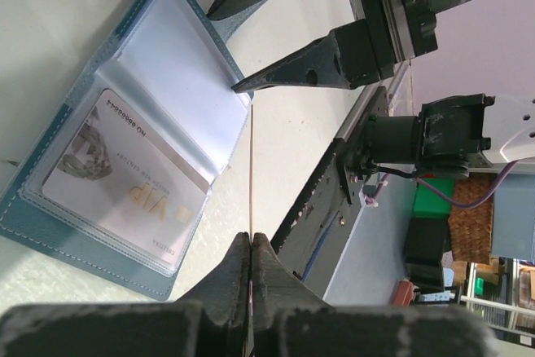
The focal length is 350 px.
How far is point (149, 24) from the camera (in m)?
0.169
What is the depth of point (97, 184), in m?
0.157
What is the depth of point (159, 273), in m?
0.196
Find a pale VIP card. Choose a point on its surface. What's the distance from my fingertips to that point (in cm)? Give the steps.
Where the fingertips would meet: pixel (251, 239), depth ≈ 14.9 cm
Pale VIP card: pixel (122, 181), depth ≈ 16.7 cm
Ahead = object depth − fingertip depth = 16.7 − 14.9 = 1.8 cm
Right of the fingertips ≈ -6.2 cm
Down from the fingertips ≈ -2.5 cm
Straight-line distance = √(ahead² + right² + down²) = √(1.8² + (-6.2)² + (-2.5)²) = 6.9 cm
